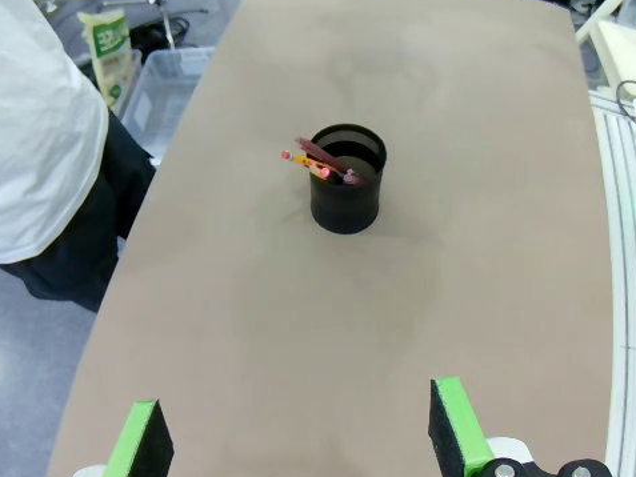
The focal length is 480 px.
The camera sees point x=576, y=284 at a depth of 0.523 m.
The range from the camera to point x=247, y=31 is 0.740 m.
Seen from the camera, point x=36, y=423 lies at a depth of 1.345 m.
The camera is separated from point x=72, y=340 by 1.477 m.
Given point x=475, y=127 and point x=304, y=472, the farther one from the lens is point x=475, y=127.
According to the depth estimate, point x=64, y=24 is 2.397 m from the camera.
